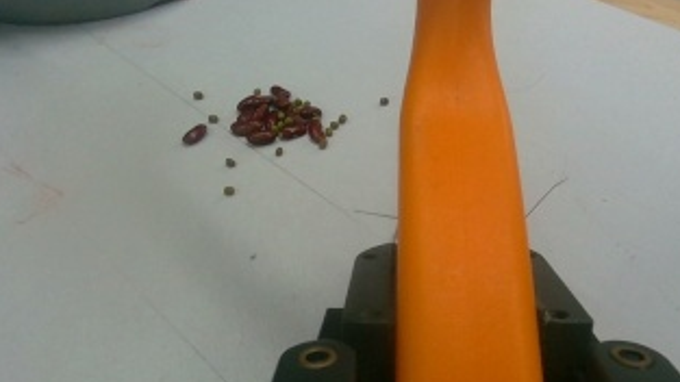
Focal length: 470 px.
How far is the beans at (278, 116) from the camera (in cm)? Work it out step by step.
True size ≈ 4.9 cm
Edge pixels: (237, 116), (322, 116)
Size in the image = 322 − 237 = 85 px
Depth = focal length × true size ÷ size in the image = 470 × 4.9 ÷ 85 = 27.1 cm
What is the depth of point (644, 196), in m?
0.248
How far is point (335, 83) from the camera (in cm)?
29.8
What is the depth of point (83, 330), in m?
0.192
